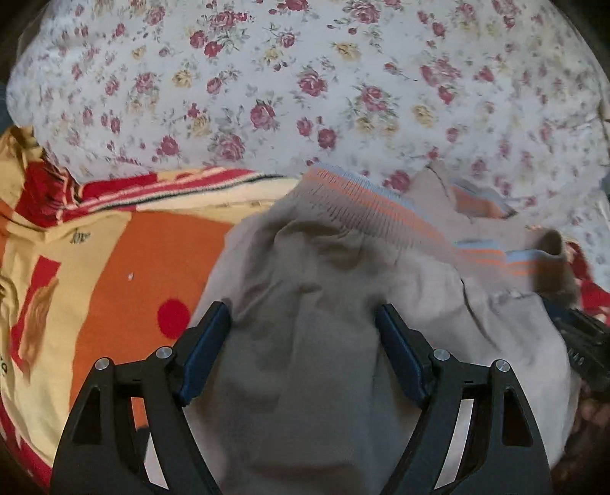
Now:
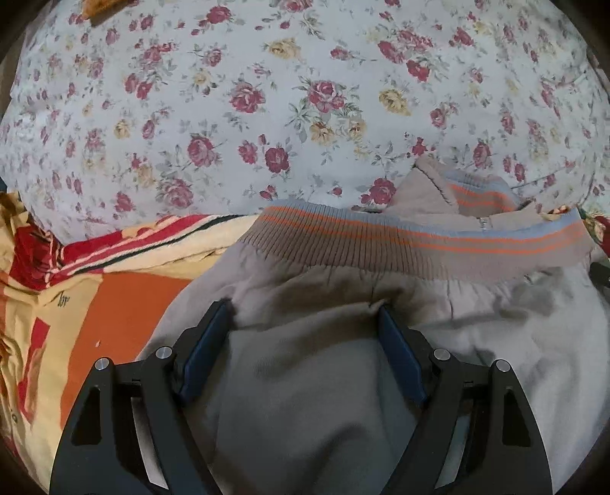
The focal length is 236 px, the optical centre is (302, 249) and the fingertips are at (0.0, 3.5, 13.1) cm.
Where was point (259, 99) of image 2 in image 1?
[322, 87]
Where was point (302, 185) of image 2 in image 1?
[341, 162]
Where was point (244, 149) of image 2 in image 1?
[302, 124]
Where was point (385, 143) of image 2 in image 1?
[409, 145]
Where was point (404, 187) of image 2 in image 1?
[417, 181]
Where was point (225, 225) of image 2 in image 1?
[271, 182]
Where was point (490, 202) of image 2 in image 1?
[481, 207]
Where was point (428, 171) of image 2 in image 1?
[439, 173]
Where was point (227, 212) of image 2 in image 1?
[273, 172]
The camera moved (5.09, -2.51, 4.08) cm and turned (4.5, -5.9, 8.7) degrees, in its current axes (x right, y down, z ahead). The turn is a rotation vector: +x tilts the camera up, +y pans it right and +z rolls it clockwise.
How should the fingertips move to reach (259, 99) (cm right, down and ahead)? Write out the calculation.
In image 1: (322, 87)
Lens distortion: too large to triangulate
Depth by eye ~ 16.0 cm
Right of the camera ~ -3.4 cm
Down from the camera ~ -12.1 cm
From the fingertips = (right, down, depth) - fingertips = (-3.4, -12.1, 16.0) - (0.0, 3.5, 13.1) = (-3.4, -15.6, 2.9) cm
If I closed now, would that point be between the fingertips? no
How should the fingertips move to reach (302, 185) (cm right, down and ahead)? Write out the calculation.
In image 1: (341, 162)
Lens distortion: small
With the camera's turn undone = (341, 162) rotated by (-4.5, 5.9, -8.7) degrees = (353, 174)
Shift in x = 353 - 302 = 51 px
Pixels from centre = 353 - 302 = 51 px
Depth = (focal length * move right - pixels from centre * move ahead) / shift = (236 * 5.09 - 51 * 4.08) / 51 = (1201.24 - 208.08) / 51 = 993.16 / 51 = 19.5 cm
Right of the camera ~ 0.1 cm
Down from the camera ~ -5.5 cm
From the fingertips = (right, down, depth) - fingertips = (0.1, -5.5, 19.5) - (0.0, 3.5, 13.1) = (0.1, -9.0, 6.4) cm
If I closed now, would that point be between the fingertips? no
